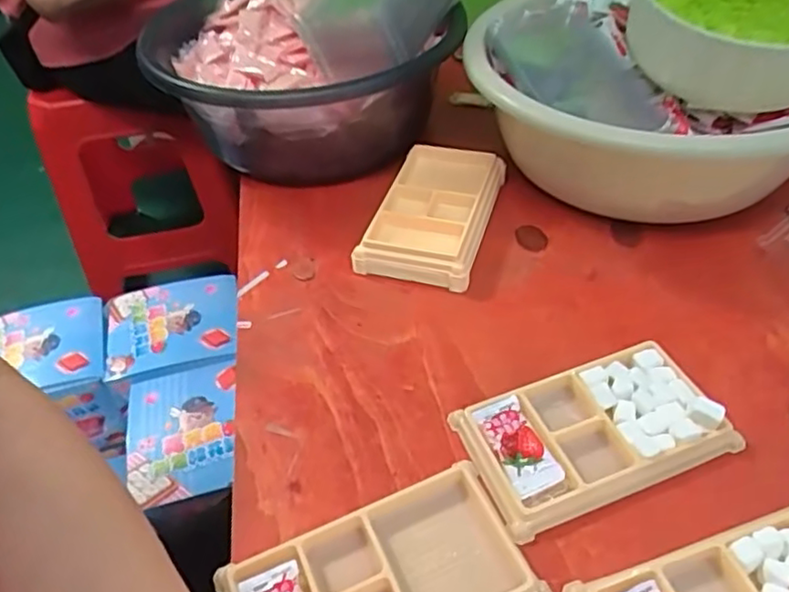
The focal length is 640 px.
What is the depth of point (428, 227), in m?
0.463
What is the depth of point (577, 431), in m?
0.340
